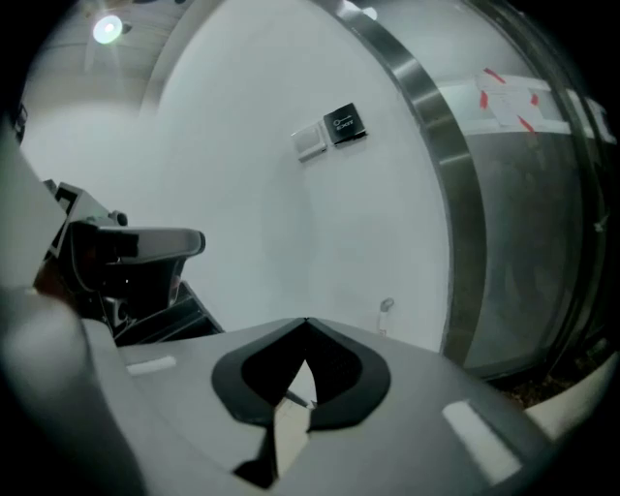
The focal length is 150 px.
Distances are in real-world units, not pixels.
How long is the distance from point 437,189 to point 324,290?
0.381m

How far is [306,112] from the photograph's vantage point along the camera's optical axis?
306 mm

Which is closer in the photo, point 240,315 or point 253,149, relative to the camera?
point 253,149

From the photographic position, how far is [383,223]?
11.95 inches

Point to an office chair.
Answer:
(116, 261)

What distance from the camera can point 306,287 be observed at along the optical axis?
457mm

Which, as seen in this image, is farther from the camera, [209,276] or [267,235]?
[209,276]

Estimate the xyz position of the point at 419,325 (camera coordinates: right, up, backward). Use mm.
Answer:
(290, -207, -311)

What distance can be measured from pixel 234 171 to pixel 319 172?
0.348 metres

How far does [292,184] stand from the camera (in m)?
0.387

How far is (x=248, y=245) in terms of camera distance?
1.761 ft

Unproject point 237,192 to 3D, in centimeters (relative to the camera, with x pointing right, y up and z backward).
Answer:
(-27.4, 20.6, -49.4)

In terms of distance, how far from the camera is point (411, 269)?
0.297 m

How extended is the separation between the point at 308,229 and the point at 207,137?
2.212ft

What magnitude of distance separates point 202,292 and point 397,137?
1321 millimetres

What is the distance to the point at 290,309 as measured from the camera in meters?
0.520

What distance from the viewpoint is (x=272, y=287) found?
53.2cm

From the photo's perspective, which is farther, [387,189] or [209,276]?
[209,276]
